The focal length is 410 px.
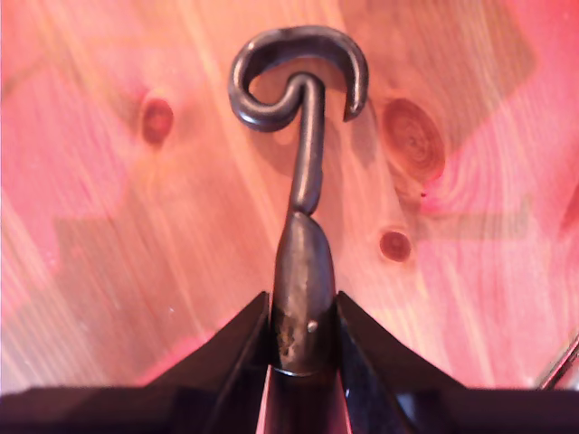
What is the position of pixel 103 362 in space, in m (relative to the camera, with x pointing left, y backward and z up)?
(0.083, -0.180, -0.063)

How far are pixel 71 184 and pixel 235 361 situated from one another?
112 millimetres

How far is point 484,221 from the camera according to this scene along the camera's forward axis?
170mm

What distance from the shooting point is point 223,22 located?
0.485 feet

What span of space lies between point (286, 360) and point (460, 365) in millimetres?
112

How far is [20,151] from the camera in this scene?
0.157m

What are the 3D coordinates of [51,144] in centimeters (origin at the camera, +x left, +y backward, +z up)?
(9.2, -15.6, 2.8)

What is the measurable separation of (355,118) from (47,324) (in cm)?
15.3

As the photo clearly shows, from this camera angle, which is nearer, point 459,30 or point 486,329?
point 459,30

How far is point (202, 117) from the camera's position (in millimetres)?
156

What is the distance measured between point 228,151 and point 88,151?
0.174 ft

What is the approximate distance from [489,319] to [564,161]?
0.073m

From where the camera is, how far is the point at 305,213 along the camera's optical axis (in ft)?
0.415

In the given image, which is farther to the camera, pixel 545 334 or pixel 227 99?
pixel 545 334

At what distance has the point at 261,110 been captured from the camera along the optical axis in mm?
135

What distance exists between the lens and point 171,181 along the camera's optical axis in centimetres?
16.1

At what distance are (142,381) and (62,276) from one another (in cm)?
5.7

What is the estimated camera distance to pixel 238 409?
89 millimetres

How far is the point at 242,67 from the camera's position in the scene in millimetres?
134

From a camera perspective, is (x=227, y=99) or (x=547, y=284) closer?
(x=227, y=99)

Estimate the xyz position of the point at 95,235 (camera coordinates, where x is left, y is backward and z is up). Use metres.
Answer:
(0.080, -0.166, -0.007)
